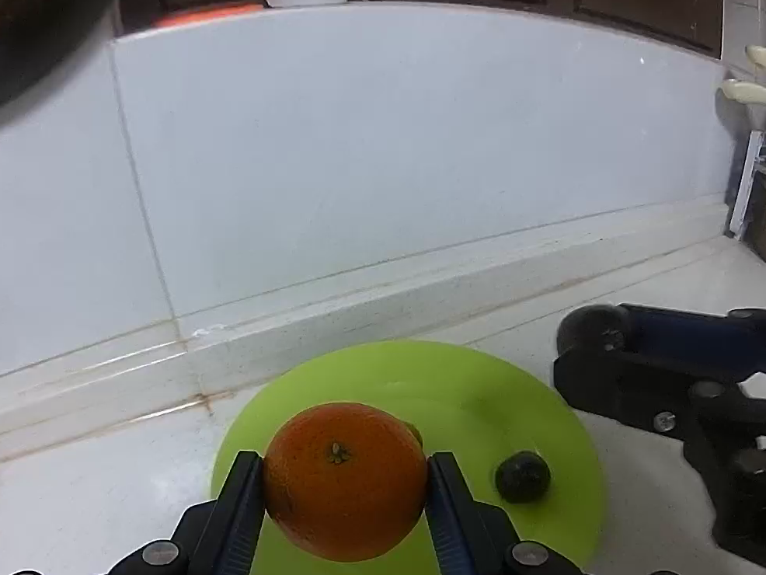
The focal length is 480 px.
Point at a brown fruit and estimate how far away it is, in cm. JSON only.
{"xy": [342, 468], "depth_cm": 9.5}
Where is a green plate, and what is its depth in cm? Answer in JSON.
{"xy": [476, 405], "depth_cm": 29.8}
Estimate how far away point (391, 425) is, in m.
0.108
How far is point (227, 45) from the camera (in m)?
0.222
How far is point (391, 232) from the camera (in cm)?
33.6
